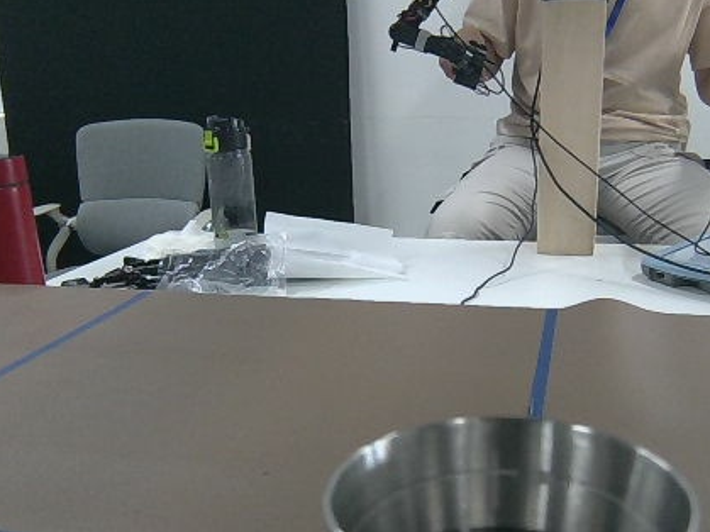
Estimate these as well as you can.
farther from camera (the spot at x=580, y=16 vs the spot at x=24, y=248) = The spot at x=580, y=16.
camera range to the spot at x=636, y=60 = 1.61 m.
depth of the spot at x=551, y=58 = 1.22 m.
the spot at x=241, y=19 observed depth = 2.53 m.
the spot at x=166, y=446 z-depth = 0.49 m.
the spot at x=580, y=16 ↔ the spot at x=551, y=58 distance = 0.07 m.
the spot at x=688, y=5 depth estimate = 1.57 m.
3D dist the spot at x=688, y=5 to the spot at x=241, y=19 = 1.42 m.
